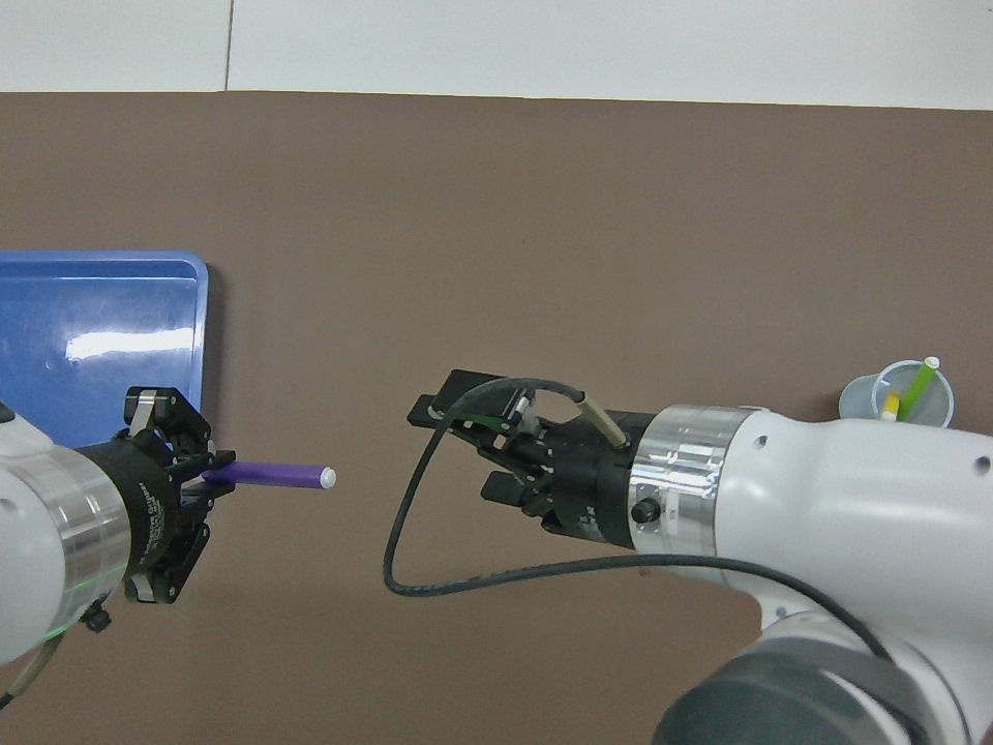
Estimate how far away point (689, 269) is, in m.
0.90
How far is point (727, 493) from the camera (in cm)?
32.6
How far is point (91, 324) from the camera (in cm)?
88.5
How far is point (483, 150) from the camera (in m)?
0.93
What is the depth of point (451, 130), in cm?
93.0
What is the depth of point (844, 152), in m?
0.93
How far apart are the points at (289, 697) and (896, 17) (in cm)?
116.8
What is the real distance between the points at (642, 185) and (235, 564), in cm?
69.2
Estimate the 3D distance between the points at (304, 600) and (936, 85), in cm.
104.2
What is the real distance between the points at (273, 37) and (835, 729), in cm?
99.8
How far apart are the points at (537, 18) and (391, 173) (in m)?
0.29
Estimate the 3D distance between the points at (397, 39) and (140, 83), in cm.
34.4
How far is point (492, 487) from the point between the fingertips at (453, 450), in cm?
4.5
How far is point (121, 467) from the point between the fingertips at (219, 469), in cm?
16.2
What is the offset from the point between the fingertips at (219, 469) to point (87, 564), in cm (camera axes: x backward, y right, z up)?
21.7, 3.6, -1.1
